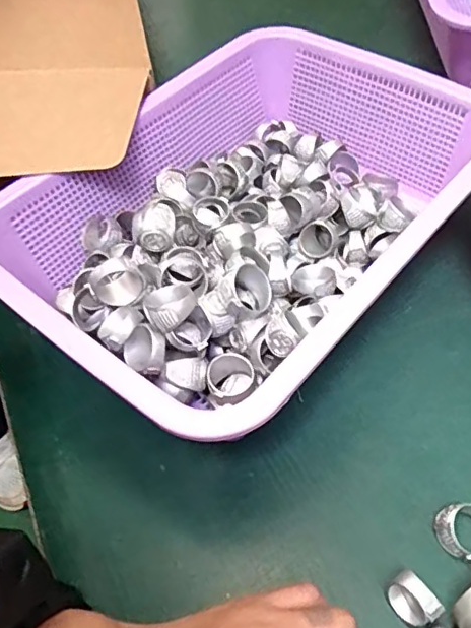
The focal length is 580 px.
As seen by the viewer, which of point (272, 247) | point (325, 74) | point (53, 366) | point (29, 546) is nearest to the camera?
point (29, 546)

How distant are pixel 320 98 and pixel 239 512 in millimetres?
328

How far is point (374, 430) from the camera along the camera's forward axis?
338 mm

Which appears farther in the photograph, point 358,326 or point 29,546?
point 358,326

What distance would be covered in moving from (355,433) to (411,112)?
0.795 ft

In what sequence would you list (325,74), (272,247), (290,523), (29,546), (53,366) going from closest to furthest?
(29,546), (290,523), (272,247), (53,366), (325,74)

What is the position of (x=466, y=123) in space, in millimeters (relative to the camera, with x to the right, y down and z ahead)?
(157, -129, 393)

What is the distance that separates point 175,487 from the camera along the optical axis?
0.327 m

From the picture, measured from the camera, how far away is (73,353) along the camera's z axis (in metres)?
0.290

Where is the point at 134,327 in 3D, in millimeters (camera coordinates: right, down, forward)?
(-54, 8, 319)

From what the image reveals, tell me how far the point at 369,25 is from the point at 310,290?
0.400 meters

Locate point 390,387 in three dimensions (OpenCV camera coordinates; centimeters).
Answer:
(9.5, 4.5, 35.4)

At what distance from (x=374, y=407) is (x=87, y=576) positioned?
0.601 feet

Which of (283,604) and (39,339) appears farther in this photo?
(39,339)

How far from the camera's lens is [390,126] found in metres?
0.441

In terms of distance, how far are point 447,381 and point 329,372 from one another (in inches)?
2.84

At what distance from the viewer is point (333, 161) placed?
44.9cm

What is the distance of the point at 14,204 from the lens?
365mm

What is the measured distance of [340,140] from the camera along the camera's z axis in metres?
0.455

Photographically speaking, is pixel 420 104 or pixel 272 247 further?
pixel 420 104

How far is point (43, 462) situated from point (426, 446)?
0.223 meters

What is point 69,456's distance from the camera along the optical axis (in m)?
0.345

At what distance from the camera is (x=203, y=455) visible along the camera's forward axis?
33.7 cm
